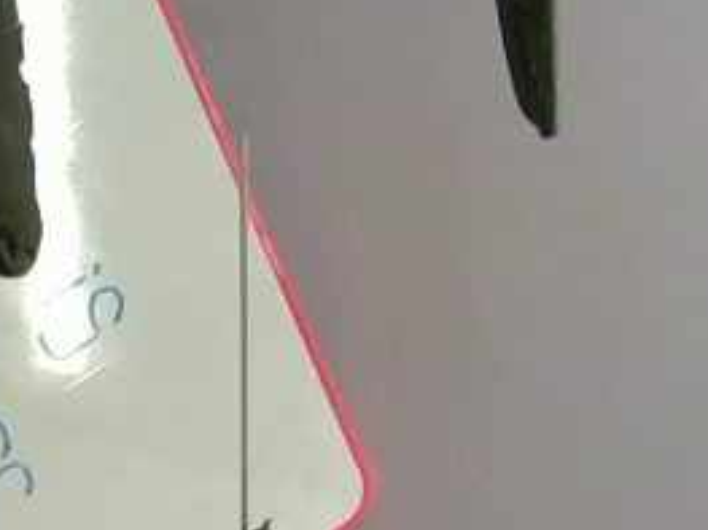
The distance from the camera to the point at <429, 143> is 68.2 cm.
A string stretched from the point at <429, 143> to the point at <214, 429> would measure 20.4 cm.
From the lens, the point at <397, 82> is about 68.8 cm away.
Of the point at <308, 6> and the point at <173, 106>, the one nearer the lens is the point at <173, 106>.
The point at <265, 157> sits 70.2 cm from the camera.
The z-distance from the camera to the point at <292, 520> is 64.7 cm.
